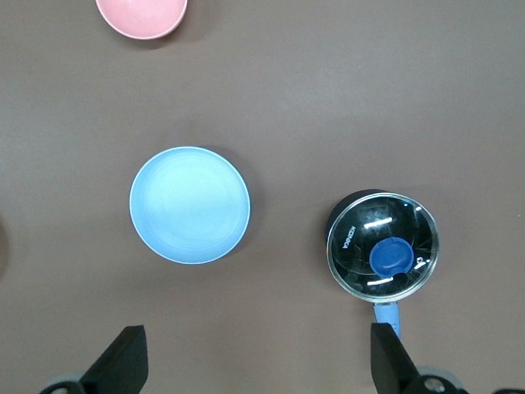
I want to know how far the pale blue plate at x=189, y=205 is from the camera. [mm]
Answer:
654 millimetres
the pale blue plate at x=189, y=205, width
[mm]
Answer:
200 millimetres
